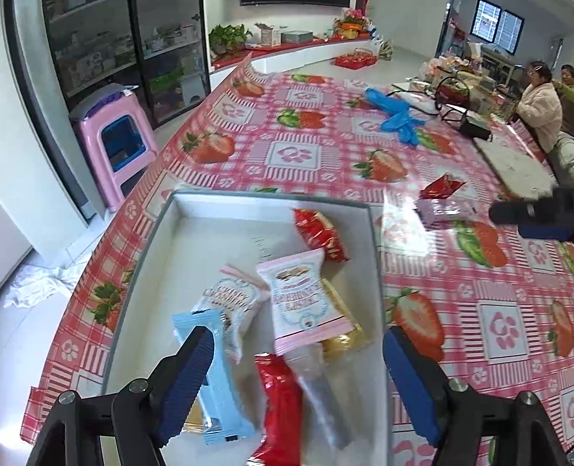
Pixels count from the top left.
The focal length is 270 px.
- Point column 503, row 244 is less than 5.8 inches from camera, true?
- no
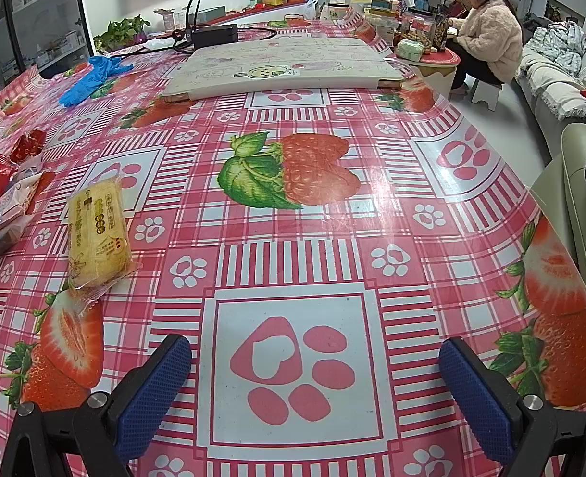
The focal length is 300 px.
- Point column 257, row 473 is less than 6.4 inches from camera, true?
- yes
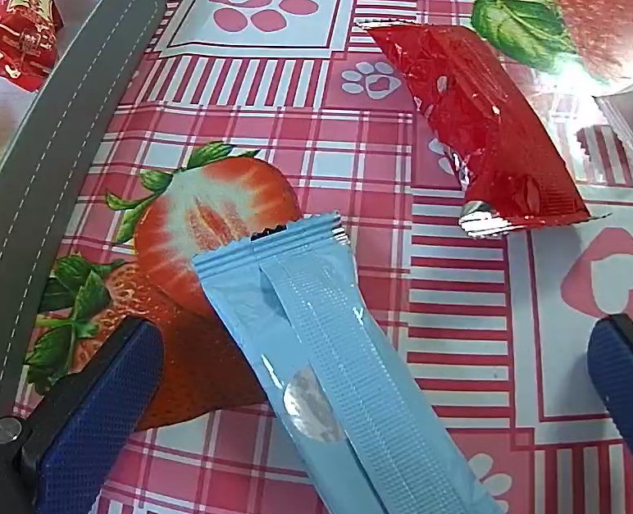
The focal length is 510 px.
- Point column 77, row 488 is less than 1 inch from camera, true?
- no
